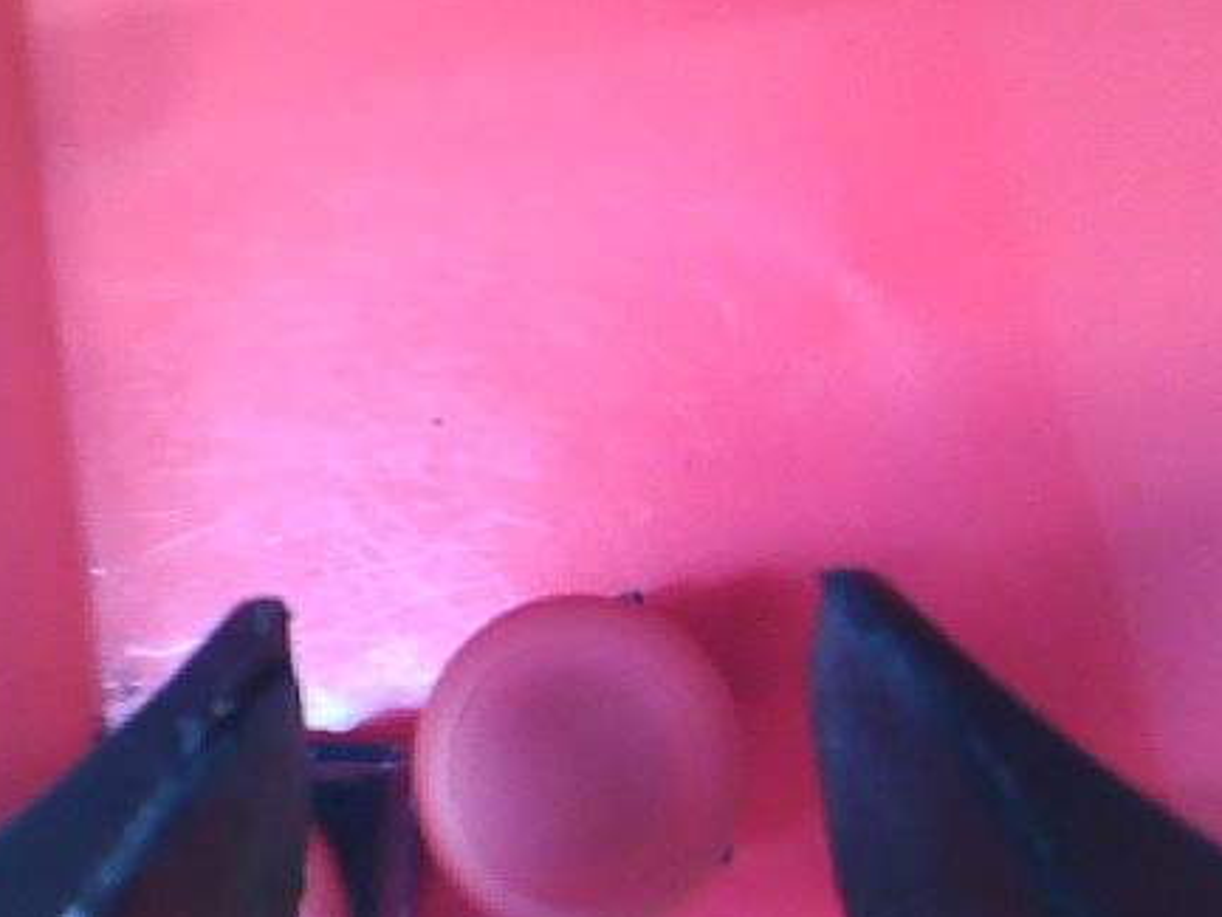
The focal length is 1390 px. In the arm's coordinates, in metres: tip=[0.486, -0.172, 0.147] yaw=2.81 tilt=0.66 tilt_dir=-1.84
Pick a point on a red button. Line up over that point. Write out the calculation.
Red button: pixel (582, 757)
Going straight down, the gripper lands at: (600, 709)
Error right in the image ≈ -0.002 m
Error up in the image ≈ -0.005 m
Image right, in the arm's axes = (cos(yaw), sin(yaw)) = (cos(2.81), sin(2.81)) = (-0.946, 0.326)
Image up, in the arm's axes = (-sin(yaw), cos(yaw)) = (-0.326, -0.946)
Move = error right × image right + error up × image up = -0.002 × (-0.946, 0.326) + (-0.005) × (-0.326, -0.946) = (0.004, 0.004) m
Goal = tip + move = (0.486, -0.172) + (0.004, 0.004) = (0.490, -0.168) m
Length of the move = √(0.004² + 0.004²) = 0.006 m
Lined up before moving (within 0.02 m)? 0.006 < 0.02, so yes
